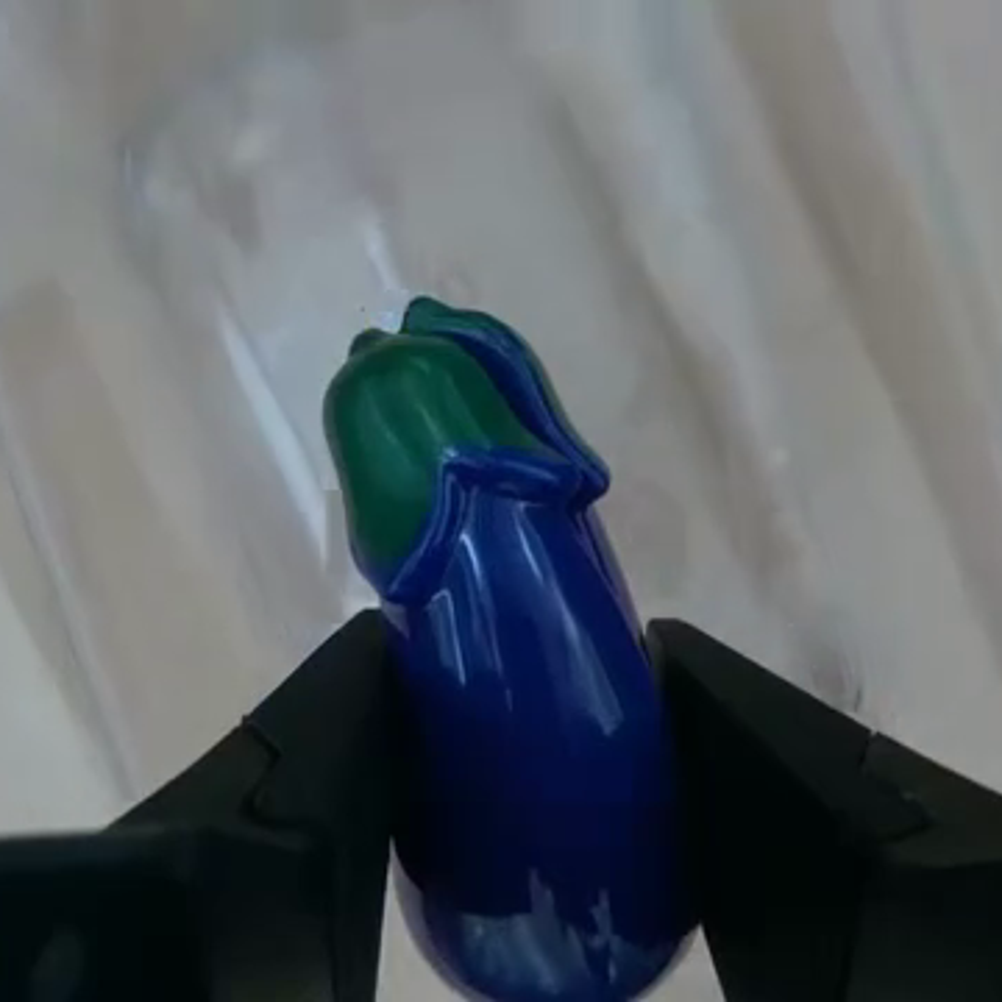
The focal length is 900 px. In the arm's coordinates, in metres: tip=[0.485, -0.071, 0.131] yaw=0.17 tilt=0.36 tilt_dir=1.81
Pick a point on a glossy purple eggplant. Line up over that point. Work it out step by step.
Glossy purple eggplant: pixel (524, 730)
Where the gripper would land: (544, 666)
Error right in the picture ≈ -0.003 m
Error up in the picture ≈ -0.002 m
Picture right, in the arm's axes = (cos(yaw), sin(yaw)) = (cos(0.17), sin(0.17)) = (0.986, 0.169)
Picture up, in the arm's axes = (-sin(yaw), cos(yaw)) = (-0.169, 0.986)
Move = error right * picture right + error up * picture up = -0.003 * (0.986, 0.169) + (-0.002) * (-0.169, 0.986) = (-0.003, -0.002) m
New position = tip + move = (0.485, -0.071) + (-0.003, -0.002) = (0.482, -0.073) m
Distance to move = sqrt((-0.003)^2 + (-0.002)^2) = 0.004 m
Lined up before moving (within 0.02 m)? 0.004 < 0.02, so yes
